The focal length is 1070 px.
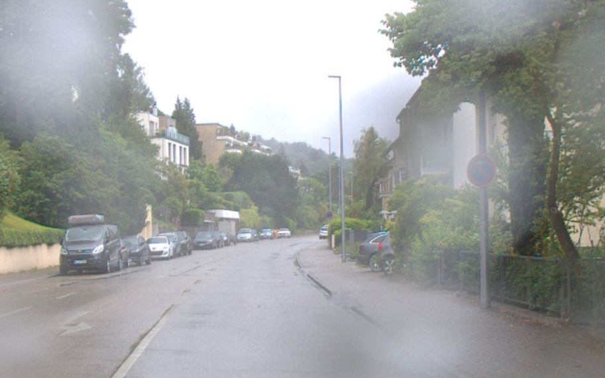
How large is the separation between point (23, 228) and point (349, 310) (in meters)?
29.8

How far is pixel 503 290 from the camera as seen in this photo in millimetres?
20586

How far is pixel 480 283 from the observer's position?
876 inches

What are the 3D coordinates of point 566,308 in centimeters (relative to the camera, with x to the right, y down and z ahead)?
(409, 178, 1669)

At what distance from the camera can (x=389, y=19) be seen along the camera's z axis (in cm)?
1838

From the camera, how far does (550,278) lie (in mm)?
17216

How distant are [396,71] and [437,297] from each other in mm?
5442

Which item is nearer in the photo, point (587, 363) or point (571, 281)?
point (587, 363)

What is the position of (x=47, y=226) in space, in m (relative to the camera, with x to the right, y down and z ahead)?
(-13.01, 1.79, 54.04)

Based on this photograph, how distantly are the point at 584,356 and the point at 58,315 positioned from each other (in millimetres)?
10444

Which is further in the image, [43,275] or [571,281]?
[43,275]

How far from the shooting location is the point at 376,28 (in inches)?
738

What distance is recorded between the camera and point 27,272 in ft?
145

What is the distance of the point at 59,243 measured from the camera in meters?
52.2

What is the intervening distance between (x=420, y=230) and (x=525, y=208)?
9425mm

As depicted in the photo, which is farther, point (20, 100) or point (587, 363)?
point (20, 100)

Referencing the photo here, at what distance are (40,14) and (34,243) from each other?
1556 centimetres

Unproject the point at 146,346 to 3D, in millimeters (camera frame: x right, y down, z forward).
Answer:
(-2090, 2018, 14260)

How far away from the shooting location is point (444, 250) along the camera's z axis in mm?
26799

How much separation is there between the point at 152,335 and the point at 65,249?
2853 centimetres

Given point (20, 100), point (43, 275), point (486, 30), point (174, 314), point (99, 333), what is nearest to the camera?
point (486, 30)

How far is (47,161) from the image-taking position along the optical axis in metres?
55.0

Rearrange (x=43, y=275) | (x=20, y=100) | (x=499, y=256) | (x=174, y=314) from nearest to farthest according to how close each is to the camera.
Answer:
1. (x=174, y=314)
2. (x=499, y=256)
3. (x=43, y=275)
4. (x=20, y=100)
